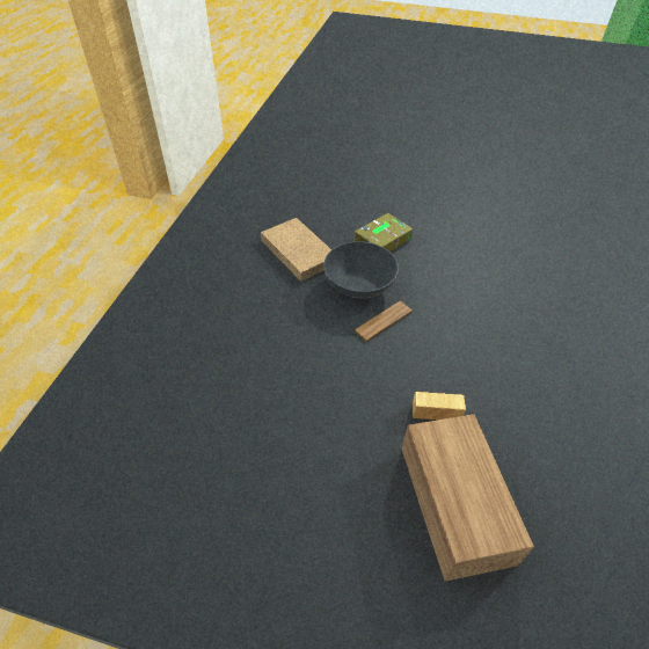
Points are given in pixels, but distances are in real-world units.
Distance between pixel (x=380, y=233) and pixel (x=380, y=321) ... 20 centimetres
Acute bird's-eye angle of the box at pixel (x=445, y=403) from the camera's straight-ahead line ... 87°
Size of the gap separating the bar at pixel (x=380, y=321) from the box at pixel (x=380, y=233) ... 11 centimetres
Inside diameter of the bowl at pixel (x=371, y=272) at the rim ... 12 centimetres
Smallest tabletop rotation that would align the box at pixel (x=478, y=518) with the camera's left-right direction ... 79°
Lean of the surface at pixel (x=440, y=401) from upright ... 89°
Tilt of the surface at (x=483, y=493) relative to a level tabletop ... 0°
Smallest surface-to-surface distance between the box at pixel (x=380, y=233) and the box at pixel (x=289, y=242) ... 6 centimetres
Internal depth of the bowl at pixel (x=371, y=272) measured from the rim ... 4 centimetres
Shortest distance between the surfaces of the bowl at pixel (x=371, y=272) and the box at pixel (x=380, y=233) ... 3 centimetres
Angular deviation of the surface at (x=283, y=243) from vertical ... 89°
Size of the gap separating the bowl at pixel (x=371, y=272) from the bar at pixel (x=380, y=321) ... 3 centimetres
